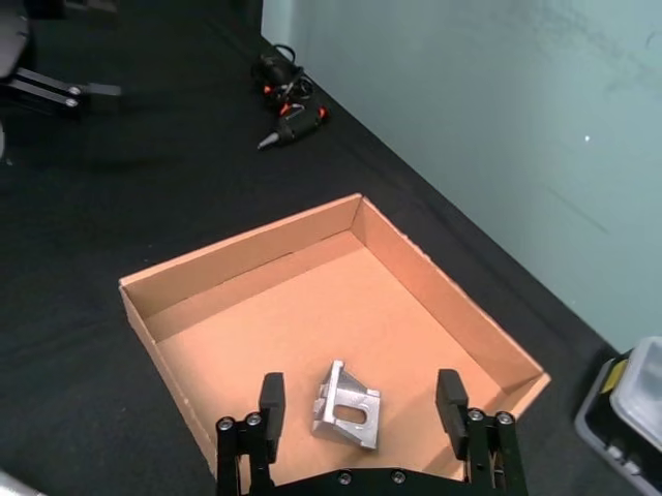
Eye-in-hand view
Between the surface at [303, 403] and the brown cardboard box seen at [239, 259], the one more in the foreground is the surface at [303, 403].
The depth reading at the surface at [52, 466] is 0.202 meters.
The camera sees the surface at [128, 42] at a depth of 0.505 meters.
